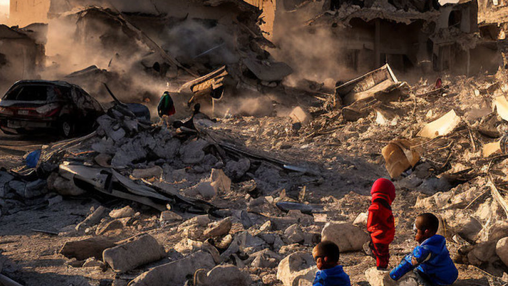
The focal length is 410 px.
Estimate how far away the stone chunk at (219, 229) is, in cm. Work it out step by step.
Edges: (202, 236), (231, 220)
Physical size ≈ 35.0 cm
Size in pixels = √((231 - 202)² + (236 - 220)²) = 33 px
Depth = focal length × physical size / size in pixels = 410 × 35.0 / 33 = 434.8 cm
